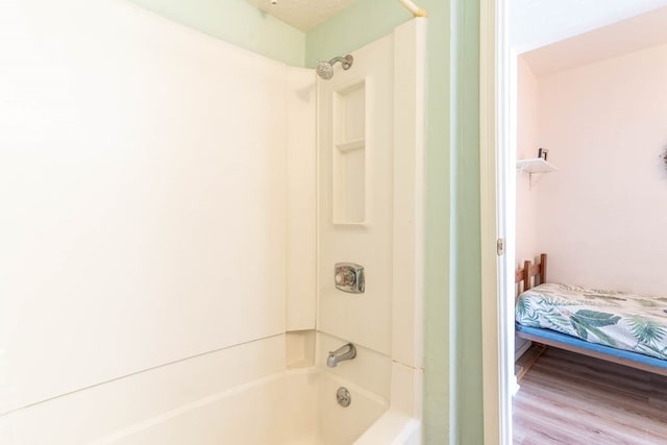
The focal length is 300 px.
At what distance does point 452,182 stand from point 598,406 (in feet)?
7.70

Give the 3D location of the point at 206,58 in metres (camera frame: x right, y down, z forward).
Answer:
(-0.51, -0.65, 1.21)

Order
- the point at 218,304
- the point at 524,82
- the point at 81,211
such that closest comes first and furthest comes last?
1. the point at 81,211
2. the point at 218,304
3. the point at 524,82

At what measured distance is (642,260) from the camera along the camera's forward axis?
9.41 ft

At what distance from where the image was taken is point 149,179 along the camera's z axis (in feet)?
3.56

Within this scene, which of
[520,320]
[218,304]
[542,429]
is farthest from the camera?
[520,320]

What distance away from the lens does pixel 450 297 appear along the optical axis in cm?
105

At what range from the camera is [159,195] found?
3.63ft

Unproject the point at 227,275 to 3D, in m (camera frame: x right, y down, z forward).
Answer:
(-0.44, 0.22, 1.27)

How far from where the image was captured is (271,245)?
4.61 ft

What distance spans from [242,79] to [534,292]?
2.95 meters

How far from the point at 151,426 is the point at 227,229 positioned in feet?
2.44

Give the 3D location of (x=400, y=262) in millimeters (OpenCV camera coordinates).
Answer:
(253, 149, 1138)

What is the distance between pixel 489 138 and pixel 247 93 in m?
0.99

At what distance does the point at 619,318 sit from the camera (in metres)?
2.17

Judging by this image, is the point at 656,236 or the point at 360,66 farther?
the point at 656,236

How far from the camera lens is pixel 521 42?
1.42m

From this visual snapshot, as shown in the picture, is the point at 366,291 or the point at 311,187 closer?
the point at 366,291

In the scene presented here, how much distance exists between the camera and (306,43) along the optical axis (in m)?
1.60

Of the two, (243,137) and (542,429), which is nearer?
(243,137)

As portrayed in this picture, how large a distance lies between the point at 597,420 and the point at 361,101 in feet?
8.44

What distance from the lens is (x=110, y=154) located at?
1011 millimetres

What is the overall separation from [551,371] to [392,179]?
2740 mm
